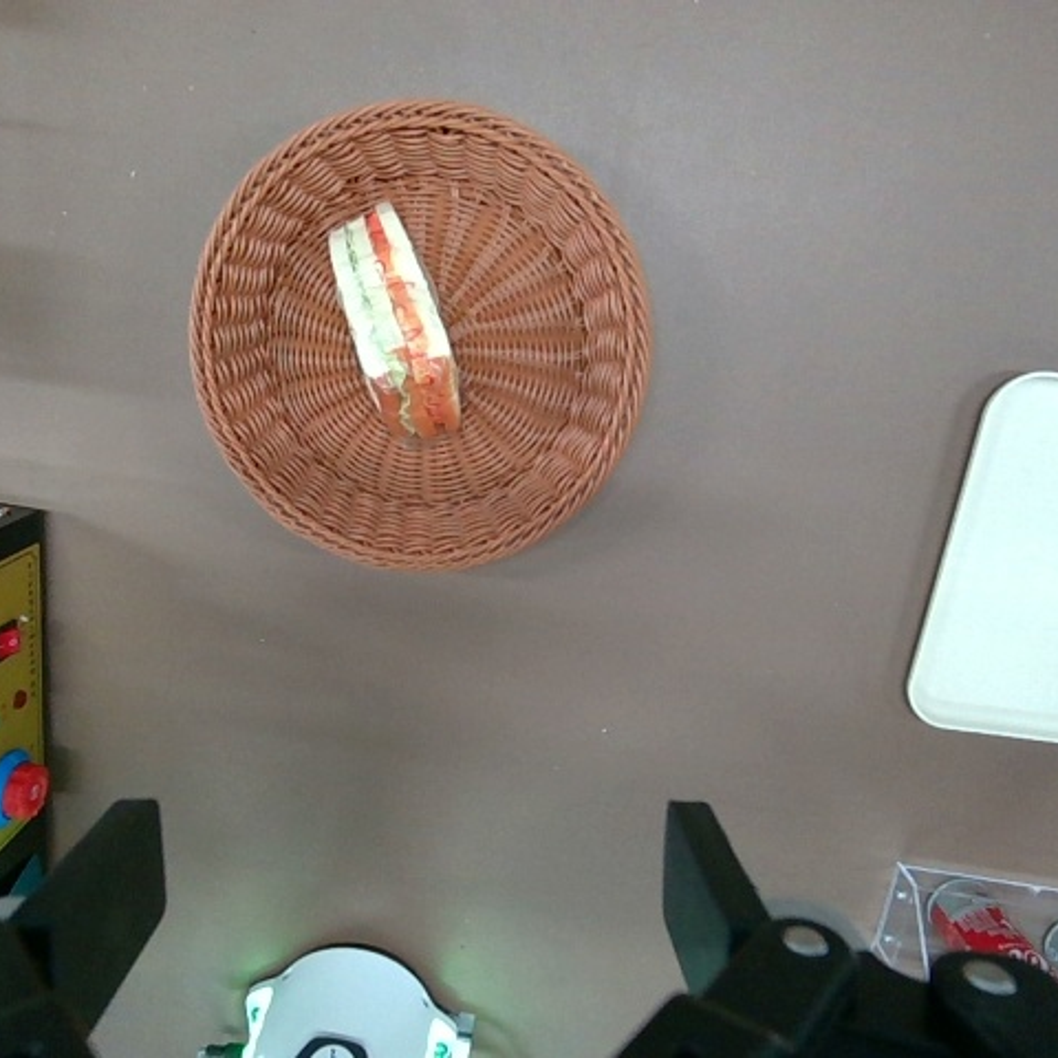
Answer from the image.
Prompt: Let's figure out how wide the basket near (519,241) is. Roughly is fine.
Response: Maybe 29cm.

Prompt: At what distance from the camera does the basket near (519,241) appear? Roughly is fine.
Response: Approximately 56cm.

